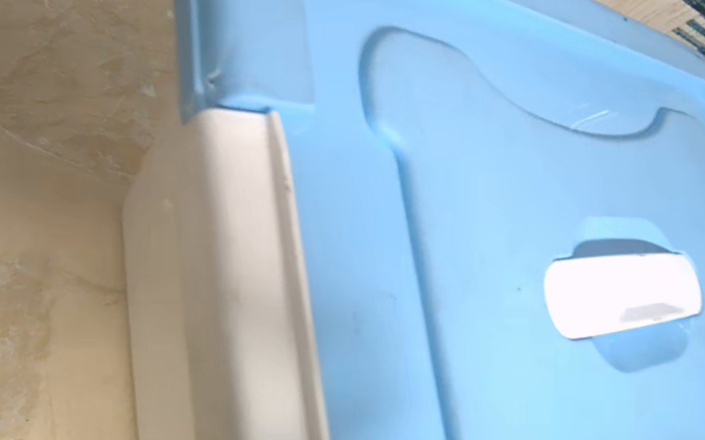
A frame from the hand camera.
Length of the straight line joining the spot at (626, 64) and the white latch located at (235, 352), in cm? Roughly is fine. 24 cm
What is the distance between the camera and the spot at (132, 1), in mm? 314 mm
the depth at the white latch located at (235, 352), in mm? 100 mm
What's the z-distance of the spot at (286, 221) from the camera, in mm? 113 mm
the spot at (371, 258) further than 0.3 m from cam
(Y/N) N
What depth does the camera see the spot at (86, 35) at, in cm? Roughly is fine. 29 cm
